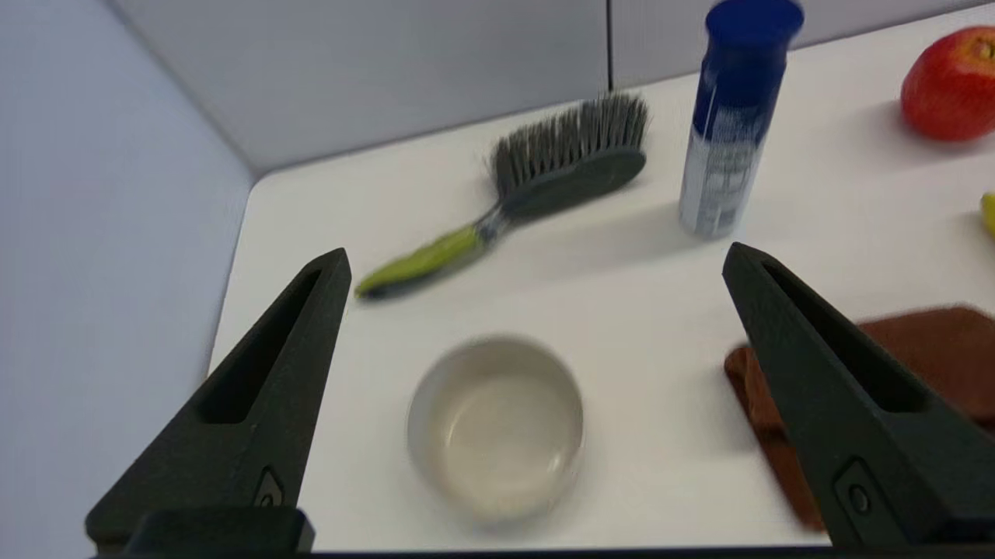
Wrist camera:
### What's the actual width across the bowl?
0.113 m.

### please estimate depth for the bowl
0.356 m.

